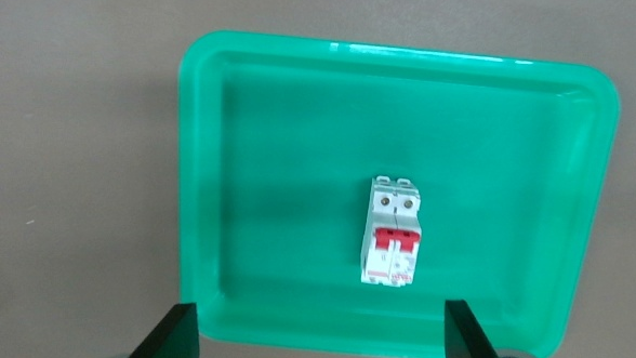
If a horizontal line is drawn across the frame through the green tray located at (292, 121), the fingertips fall below it.
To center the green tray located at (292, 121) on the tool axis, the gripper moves 3.3 cm left and 6.7 cm up.
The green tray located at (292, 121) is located 20.4 cm from the end effector's fingertips.
